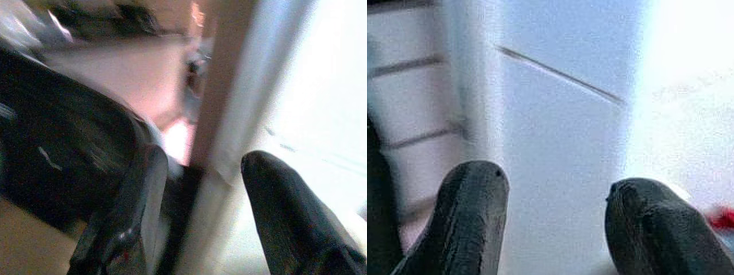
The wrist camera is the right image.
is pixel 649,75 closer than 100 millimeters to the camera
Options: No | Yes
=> No
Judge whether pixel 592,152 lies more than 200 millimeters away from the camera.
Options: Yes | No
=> Yes
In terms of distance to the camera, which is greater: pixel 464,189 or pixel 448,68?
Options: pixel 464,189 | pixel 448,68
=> pixel 448,68
